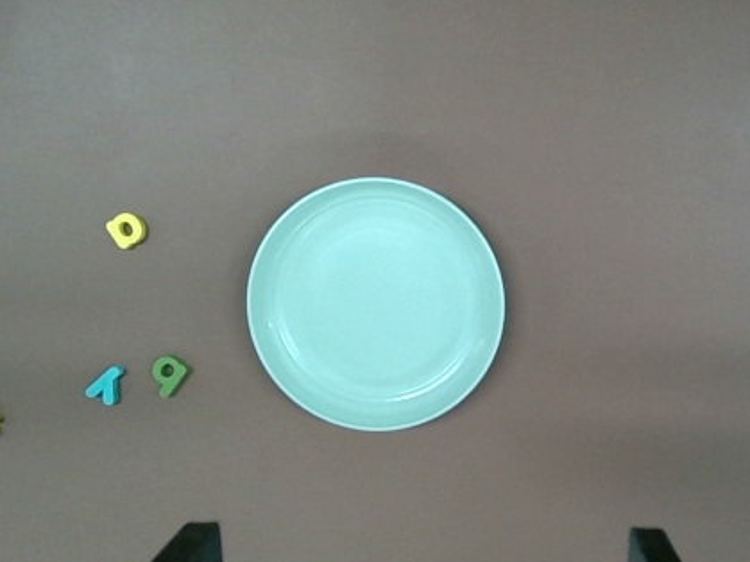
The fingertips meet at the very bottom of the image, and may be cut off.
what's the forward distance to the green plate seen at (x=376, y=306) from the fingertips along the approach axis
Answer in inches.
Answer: The green plate seen at (x=376, y=306): 16 inches.
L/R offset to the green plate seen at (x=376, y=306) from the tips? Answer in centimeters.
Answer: About 7 centimeters to the left.
